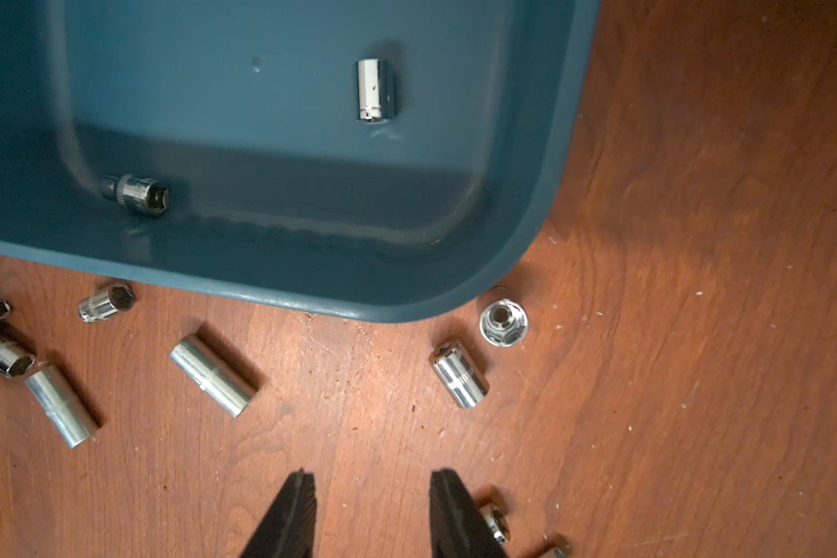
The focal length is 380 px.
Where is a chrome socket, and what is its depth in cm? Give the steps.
Pixel: (217, 379)
Opposite edges: (178, 344), (246, 406)
Size in the image = sqrt((246 - 178)^2 + (406 - 344)^2) = 92 px
True size: about 4.7 cm
Distance = focal length * true size / size in the image = 380 * 4.7 / 92 = 19.4 cm
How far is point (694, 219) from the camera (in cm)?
15.4
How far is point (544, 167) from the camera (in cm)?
10.1
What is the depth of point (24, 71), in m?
0.182
